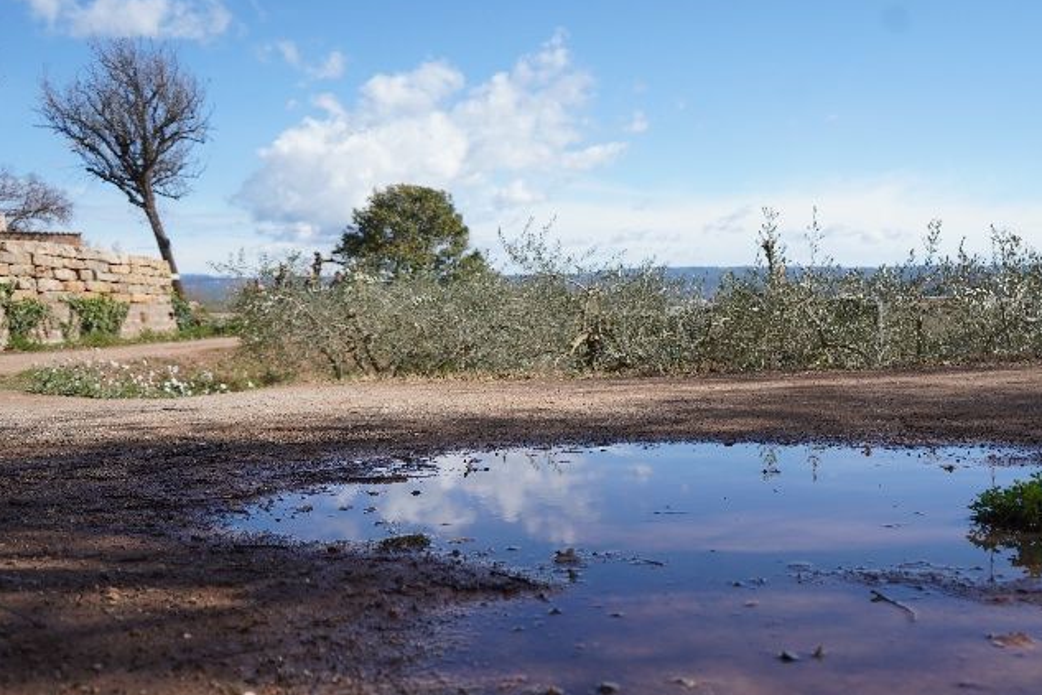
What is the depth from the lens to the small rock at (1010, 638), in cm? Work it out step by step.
Edge pixels: (988, 640), (1032, 638)
Physical span across the view ≈ 13.2 cm
Span in the image = √((1032 - 988)² + (640 - 638)²) = 44 px
Focal length ≈ 1020 px
Depth = focal length · physical span / span in the image = 1020 · 13.2 / 44 = 306.0 cm
